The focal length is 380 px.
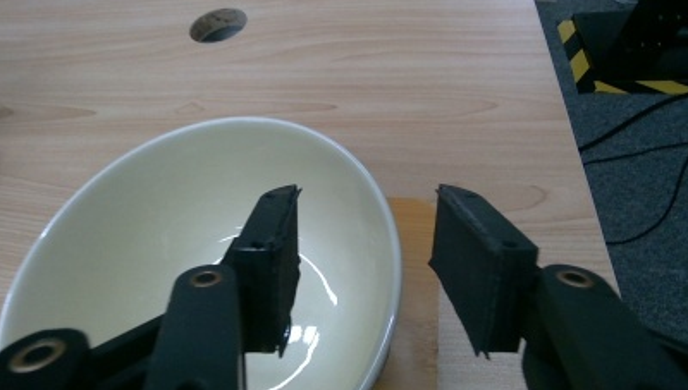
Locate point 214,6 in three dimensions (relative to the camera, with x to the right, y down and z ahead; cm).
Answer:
(-11.6, -16.8, 32.6)

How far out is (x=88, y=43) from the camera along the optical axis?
0.315 meters

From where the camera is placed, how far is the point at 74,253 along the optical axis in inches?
5.08

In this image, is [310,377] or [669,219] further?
[669,219]

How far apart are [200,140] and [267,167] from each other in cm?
2.8

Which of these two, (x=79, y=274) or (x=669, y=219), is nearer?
(x=79, y=274)

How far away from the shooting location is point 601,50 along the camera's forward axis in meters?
1.070

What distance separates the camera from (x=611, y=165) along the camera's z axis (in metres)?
0.891

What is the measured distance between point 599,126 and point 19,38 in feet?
3.720

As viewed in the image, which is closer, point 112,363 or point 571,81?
point 112,363

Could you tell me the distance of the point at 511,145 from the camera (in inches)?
8.20

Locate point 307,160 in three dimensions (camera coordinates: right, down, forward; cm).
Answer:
(-1.4, -1.3, 14.4)

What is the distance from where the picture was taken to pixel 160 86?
27.0 cm

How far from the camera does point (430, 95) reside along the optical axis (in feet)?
0.776

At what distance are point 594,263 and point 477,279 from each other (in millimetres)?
123

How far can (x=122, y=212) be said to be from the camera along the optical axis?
0.142 meters

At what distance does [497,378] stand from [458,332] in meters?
0.022
